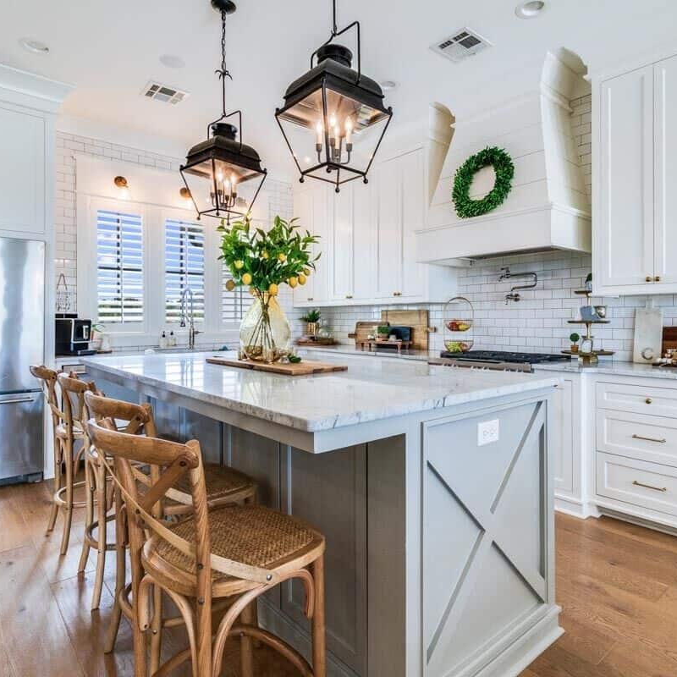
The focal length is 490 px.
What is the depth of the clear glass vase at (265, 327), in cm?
239.3
